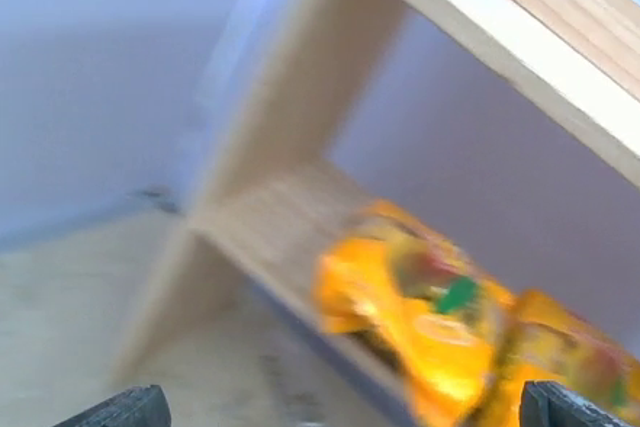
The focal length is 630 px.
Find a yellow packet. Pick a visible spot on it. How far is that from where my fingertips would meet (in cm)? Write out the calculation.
Where the fingertips would meet: pixel (345, 398), depth ≈ 14.8 cm
Yellow packet: pixel (401, 286), depth ≈ 39.7 cm
Forward = object depth - fingertip depth = 39.7 - 14.8 = 24.9 cm
Right of the fingertips ≈ 2.3 cm
Down from the fingertips ≈ -2.8 cm
Distance = √(forward² + right² + down²) = √(24.9² + 2.3² + (-2.8)²) = 25.2 cm
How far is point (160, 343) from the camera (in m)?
0.593
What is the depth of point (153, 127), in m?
0.695
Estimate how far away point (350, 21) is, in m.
0.417
